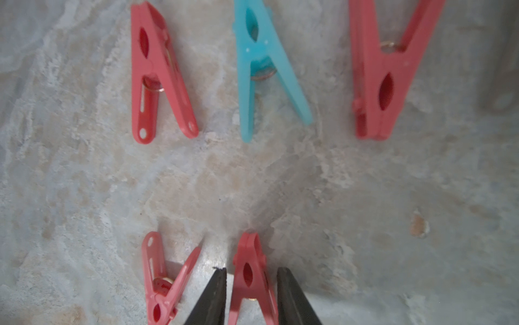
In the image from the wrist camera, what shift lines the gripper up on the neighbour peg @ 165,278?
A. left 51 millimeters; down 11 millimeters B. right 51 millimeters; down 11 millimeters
A
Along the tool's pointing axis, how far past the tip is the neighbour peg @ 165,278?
6 millimeters
